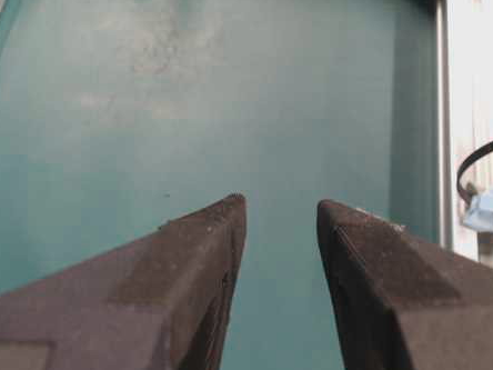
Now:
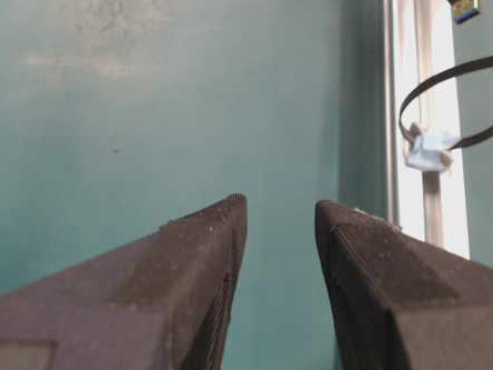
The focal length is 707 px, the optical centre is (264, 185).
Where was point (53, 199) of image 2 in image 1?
[102, 242]
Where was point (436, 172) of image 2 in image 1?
[492, 234]
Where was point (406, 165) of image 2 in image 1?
[461, 224]
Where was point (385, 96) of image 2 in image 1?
[439, 155]
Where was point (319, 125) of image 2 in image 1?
[370, 177]
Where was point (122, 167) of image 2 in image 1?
[172, 212]
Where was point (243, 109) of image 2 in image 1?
[294, 158]
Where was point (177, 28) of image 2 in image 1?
[230, 73]
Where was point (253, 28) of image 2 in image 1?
[306, 76]
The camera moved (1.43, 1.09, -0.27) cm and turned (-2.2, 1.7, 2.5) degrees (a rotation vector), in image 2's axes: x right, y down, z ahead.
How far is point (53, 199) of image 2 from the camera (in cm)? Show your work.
In image 1: (102, 242)
Lens distortion: small
Corrected for the turn = (102, 242) rotated by (2.2, -1.7, -2.5) degrees = (82, 223)
Parallax in x = 82 − 53 = 29 px
Pixels from centre = 82 − 264 = -182 px
Depth = (focal length × move right − pixels from centre × move ahead) ÷ parallax = (707 × 1.43 − (-182) × (-0.27)) ÷ 29 = (1011.01 − 49.14) ÷ 29 = 961.87 ÷ 29 = 33.2 cm
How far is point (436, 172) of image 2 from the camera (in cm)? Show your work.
In image 1: (492, 234)
Lens distortion: small
Corrected for the turn = (492, 234) rotated by (2.2, -1.7, -2.5) degrees = (470, 197)
Parallax in x = 470 − 436 = 34 px
Pixels from centre = 470 − 264 = 206 px
Depth = (focal length × move right − pixels from centre × move ahead) ÷ parallax = (707 × 1.43 − 206 × (-0.27)) ÷ 34 = (1011.01 − (-55.62)) ÷ 34 = 1066.63 ÷ 34 = 31.4 cm
